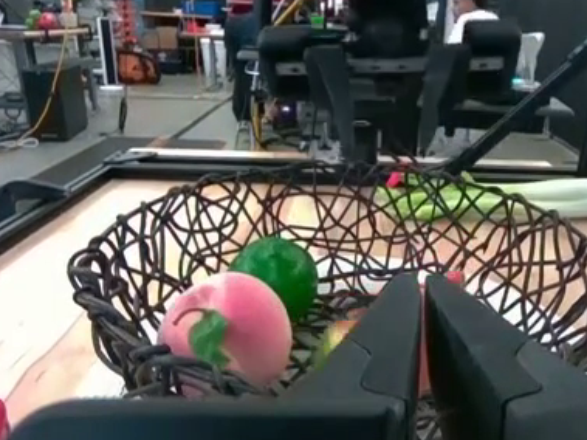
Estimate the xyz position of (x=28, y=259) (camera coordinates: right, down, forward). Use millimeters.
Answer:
(-272, 41, 577)

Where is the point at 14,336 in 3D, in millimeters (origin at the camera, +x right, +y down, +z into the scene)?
(-222, 94, 449)

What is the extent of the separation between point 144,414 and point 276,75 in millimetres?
352

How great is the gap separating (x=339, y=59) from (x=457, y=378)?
0.297m

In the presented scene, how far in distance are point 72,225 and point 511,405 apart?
67.7 cm

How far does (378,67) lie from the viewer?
34.6 cm

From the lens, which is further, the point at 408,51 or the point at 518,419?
the point at 408,51

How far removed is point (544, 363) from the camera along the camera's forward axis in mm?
62

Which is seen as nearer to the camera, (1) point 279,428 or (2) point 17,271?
(1) point 279,428

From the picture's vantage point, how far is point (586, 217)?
65.7cm

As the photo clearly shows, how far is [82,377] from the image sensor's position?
396mm

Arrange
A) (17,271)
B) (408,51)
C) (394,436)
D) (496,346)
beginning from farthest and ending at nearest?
(17,271)
(408,51)
(496,346)
(394,436)

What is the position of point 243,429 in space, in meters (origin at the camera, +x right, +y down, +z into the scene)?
(-0.003, 0.015, 0.036)

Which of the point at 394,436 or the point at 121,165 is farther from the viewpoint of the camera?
the point at 121,165

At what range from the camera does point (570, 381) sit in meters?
0.057

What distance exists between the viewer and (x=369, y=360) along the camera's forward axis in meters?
0.067

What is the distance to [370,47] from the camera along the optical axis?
342mm

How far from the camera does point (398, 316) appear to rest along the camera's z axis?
0.080 meters

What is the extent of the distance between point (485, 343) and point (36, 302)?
19.69 inches

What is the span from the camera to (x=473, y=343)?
6.9 cm

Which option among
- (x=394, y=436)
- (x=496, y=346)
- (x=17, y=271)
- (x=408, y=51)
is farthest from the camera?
(x=17, y=271)

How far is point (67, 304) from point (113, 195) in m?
0.298

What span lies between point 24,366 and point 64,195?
35.2cm
